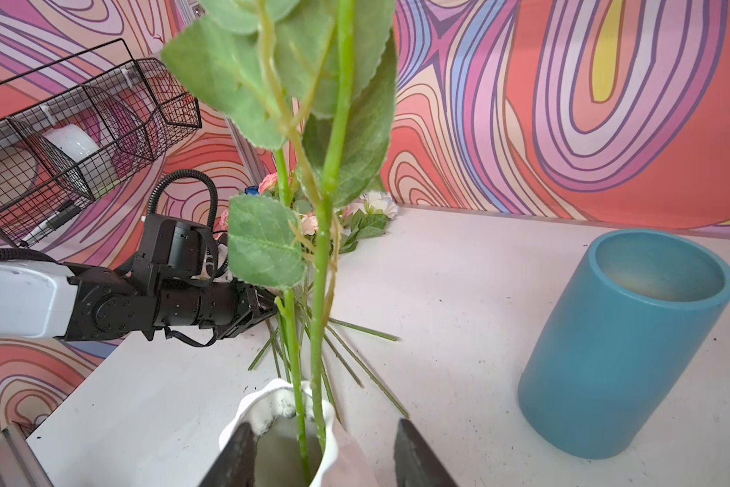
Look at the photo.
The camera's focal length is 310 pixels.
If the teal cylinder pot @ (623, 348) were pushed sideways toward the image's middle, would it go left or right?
left
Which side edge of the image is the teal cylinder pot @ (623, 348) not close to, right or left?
left
